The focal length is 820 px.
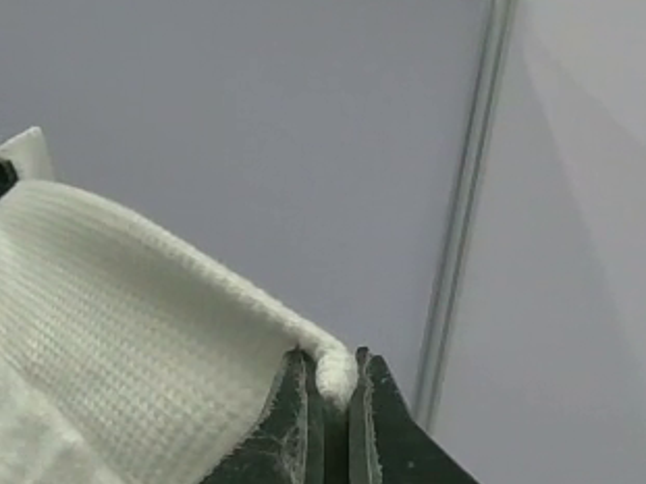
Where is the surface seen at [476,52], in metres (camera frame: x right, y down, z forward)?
(0.213, -0.261, 1.120)

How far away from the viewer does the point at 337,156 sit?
1.050 metres

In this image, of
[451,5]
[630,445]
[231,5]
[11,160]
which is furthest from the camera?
[451,5]

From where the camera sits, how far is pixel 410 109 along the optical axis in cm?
108.7

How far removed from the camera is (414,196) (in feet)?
3.673

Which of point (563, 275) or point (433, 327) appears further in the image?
point (433, 327)

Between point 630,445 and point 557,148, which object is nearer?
point 630,445

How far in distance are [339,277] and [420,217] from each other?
14.6 centimetres

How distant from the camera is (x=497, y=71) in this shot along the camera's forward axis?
44.05 inches

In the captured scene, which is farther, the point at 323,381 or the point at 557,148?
the point at 557,148

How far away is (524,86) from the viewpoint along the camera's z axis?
107.8cm

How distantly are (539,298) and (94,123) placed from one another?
577 millimetres

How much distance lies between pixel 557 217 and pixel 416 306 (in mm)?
253

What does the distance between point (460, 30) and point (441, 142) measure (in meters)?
0.153

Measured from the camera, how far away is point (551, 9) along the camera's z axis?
104.3 centimetres

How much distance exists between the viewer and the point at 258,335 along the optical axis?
15.8 centimetres

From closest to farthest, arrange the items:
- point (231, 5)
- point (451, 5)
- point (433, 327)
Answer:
point (231, 5) < point (451, 5) < point (433, 327)

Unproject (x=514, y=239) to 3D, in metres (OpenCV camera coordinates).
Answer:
(0.254, -0.003, 1.070)

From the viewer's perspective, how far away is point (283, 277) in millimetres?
1047

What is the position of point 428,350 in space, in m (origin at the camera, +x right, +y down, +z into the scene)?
(0.155, 0.157, 1.175)

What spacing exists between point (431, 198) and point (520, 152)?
0.453ft

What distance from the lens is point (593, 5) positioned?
98.7cm

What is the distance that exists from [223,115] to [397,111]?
245 mm
